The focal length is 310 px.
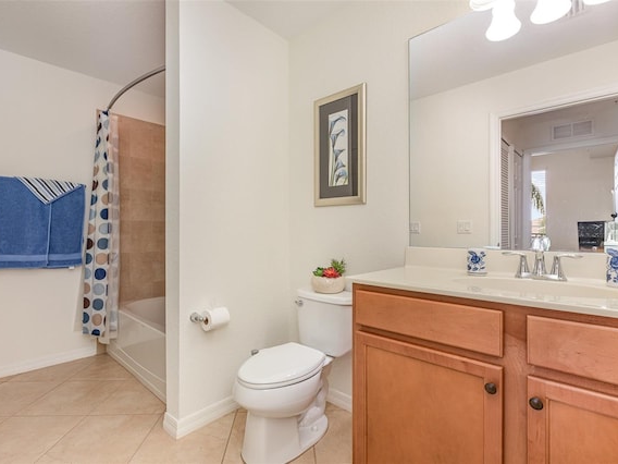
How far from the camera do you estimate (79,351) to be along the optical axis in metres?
2.54

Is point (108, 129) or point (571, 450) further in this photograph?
point (108, 129)

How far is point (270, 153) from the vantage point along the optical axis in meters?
2.06

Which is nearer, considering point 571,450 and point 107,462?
point 571,450

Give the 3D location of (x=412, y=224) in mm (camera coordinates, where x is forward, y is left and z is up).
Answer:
(1611, -528, 36)

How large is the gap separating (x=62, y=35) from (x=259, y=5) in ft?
4.62

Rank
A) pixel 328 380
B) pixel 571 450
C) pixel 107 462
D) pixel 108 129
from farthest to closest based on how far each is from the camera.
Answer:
1. pixel 108 129
2. pixel 328 380
3. pixel 107 462
4. pixel 571 450

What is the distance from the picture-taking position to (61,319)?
2.47 meters

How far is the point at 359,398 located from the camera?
4.02 ft

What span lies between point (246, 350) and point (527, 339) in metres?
1.49

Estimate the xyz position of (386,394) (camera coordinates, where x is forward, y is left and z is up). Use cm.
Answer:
(115, -28, -59)

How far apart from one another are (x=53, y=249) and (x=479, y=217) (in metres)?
2.96

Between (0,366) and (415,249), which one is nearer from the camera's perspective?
(415,249)

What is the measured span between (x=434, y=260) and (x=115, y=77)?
9.67 ft

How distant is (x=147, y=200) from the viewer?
2860 mm

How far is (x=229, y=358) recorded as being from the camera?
181cm

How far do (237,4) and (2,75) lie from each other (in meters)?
1.87

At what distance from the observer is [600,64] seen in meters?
1.20

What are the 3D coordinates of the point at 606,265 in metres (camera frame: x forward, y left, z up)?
(1.13, -1.04, -0.12)

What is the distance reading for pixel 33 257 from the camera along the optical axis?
229 centimetres

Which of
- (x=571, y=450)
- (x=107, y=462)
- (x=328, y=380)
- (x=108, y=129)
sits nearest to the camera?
(x=571, y=450)

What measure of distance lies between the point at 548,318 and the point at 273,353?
1.15 meters

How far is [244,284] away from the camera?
1.90m
